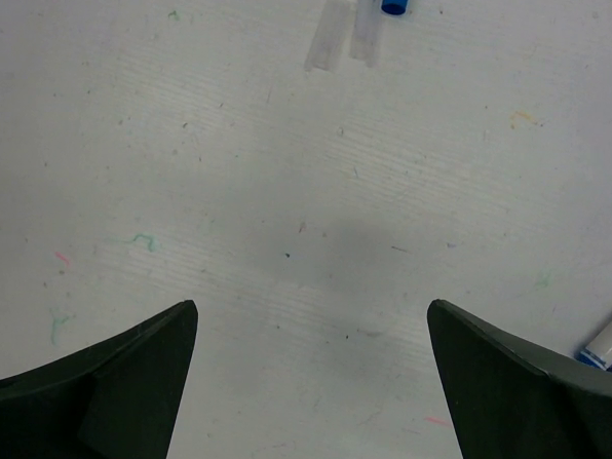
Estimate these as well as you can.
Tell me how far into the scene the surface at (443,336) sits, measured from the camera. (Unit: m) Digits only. 0.130
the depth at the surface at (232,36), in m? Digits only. 0.259
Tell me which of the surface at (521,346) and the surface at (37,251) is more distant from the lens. surface at (37,251)
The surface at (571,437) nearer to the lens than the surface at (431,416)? yes
